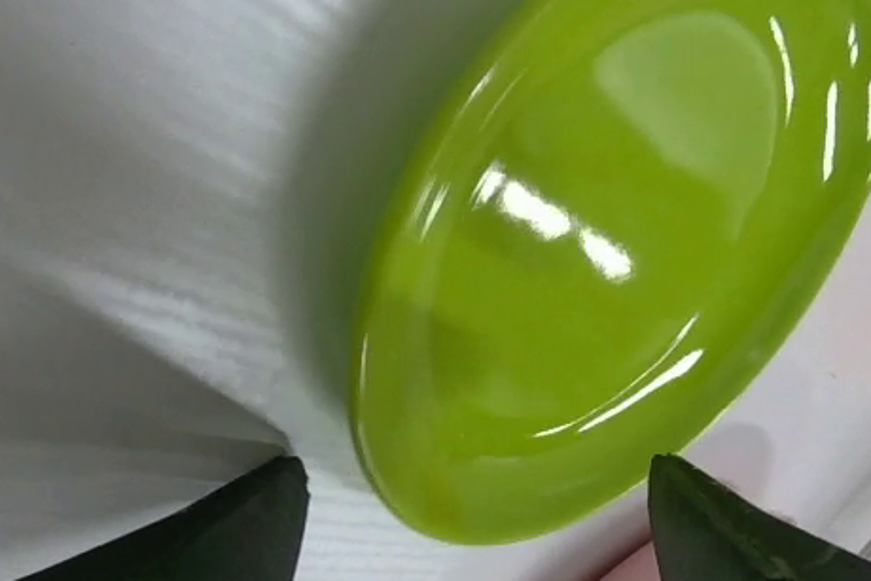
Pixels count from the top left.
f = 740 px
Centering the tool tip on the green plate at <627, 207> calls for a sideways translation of 3.3cm to the right.
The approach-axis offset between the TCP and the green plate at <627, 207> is 4.8cm.
